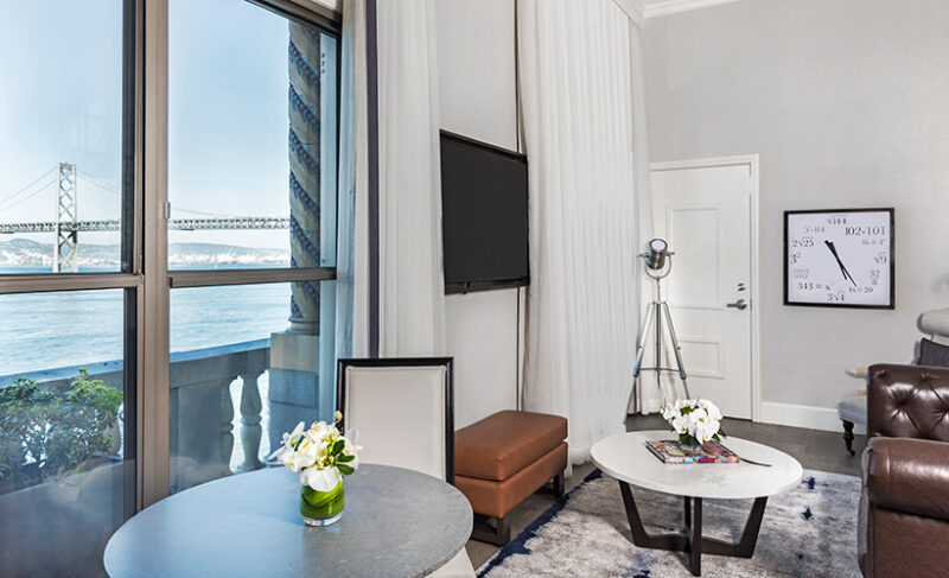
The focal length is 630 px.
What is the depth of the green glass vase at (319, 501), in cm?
140.3
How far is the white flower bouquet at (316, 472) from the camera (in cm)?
140.1
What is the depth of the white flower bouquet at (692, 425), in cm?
276.6
